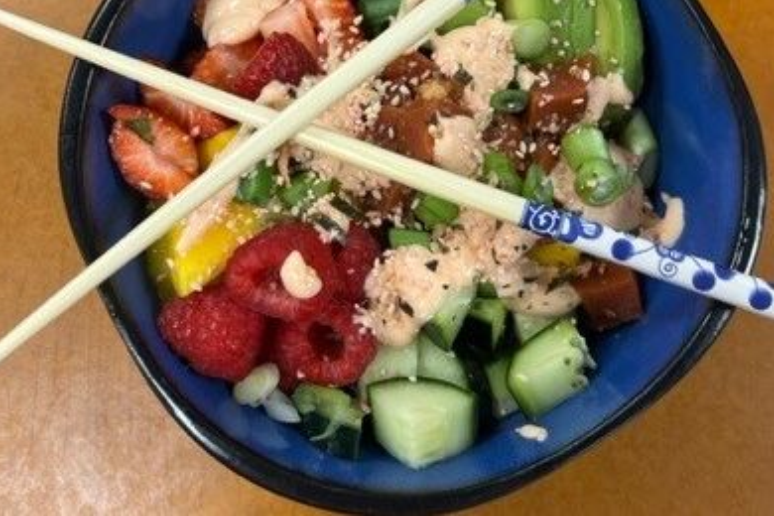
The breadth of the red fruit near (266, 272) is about 2.6 cm.
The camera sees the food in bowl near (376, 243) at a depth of 46.8 cm.
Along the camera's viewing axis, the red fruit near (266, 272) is 45.0 cm out.
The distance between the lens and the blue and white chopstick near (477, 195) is 43.7 cm.
